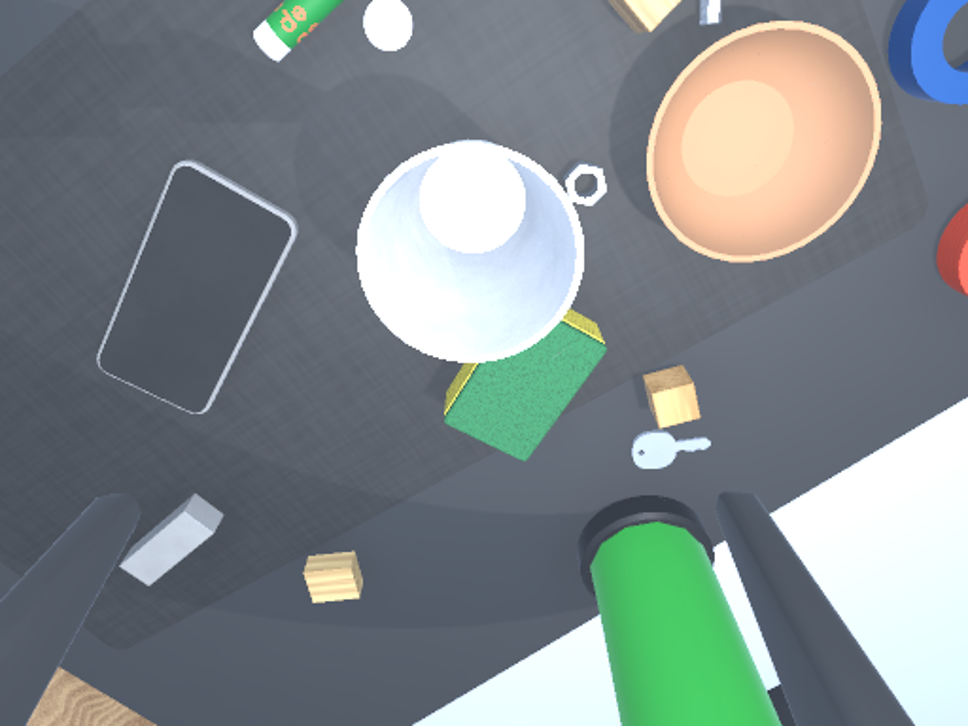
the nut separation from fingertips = 26.3 centimeters
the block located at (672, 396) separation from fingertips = 28.8 centimeters
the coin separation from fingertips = 27.3 centimeters
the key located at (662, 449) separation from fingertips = 33.0 centimeters
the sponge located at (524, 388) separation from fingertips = 25.0 centimeters
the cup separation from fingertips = 25.9 centimeters
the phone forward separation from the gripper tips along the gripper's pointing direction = 24.8 centimeters
